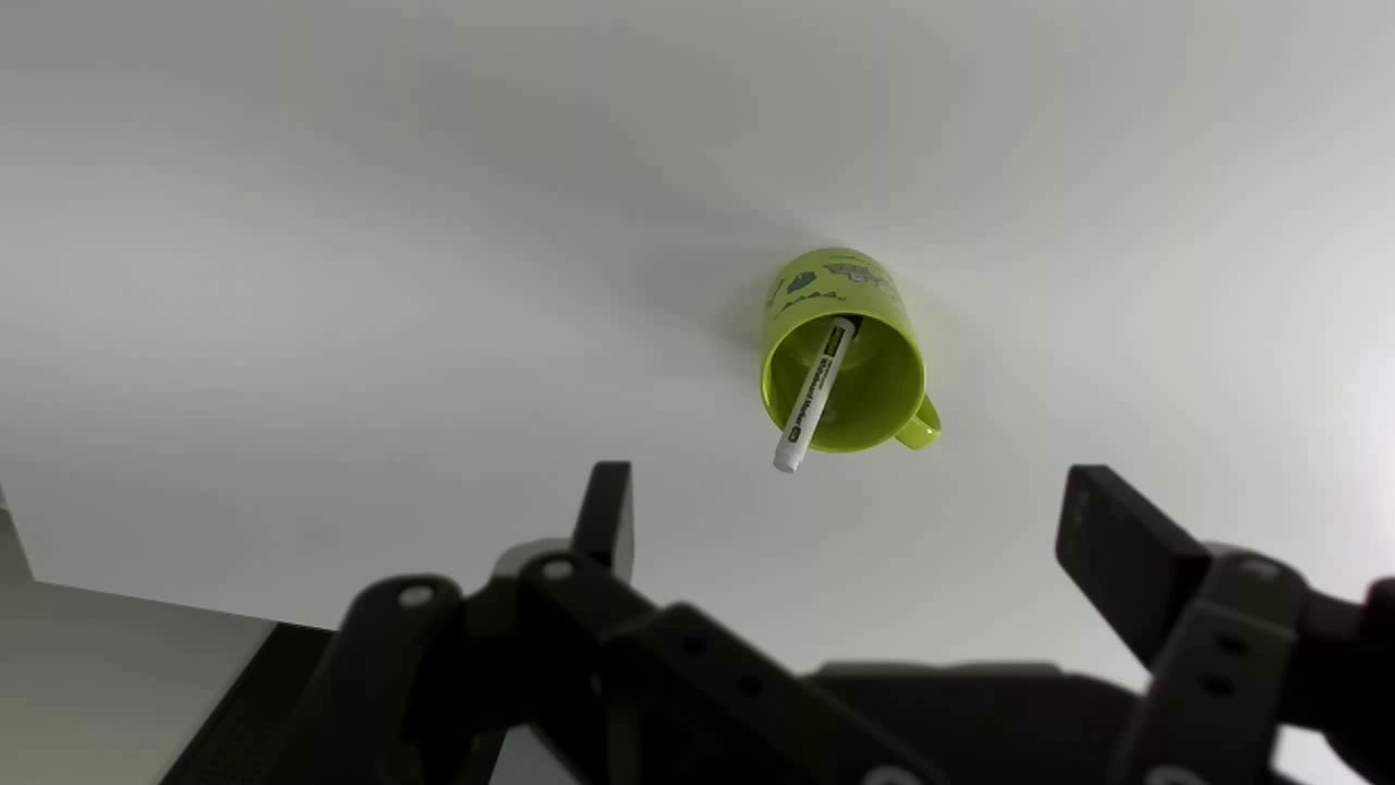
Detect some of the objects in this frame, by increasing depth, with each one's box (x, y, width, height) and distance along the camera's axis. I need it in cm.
white marker pen: [774, 316, 87, 157], 41.3 cm
green mug: [761, 247, 180, 205], 45.9 cm

